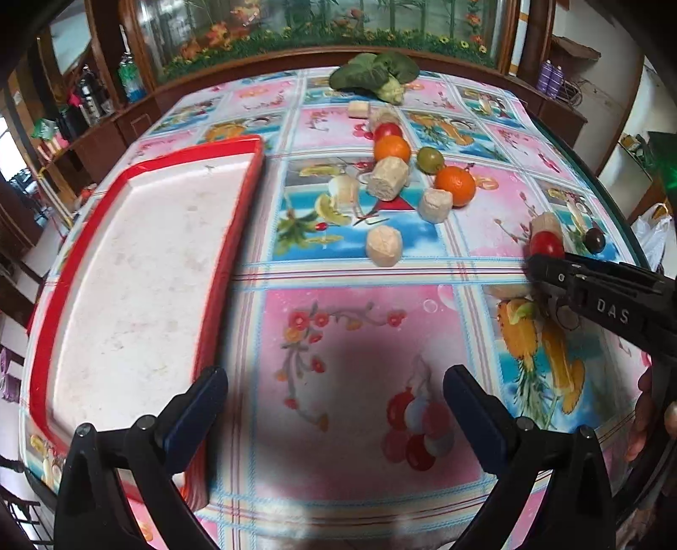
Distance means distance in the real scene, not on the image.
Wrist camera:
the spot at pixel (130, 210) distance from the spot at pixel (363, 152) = 10.3 inches.
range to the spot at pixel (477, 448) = 2.7 inches.
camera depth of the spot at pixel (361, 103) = 10.2 inches.
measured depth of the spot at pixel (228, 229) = 5.8 inches.
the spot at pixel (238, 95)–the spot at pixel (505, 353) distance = 21.2 inches.
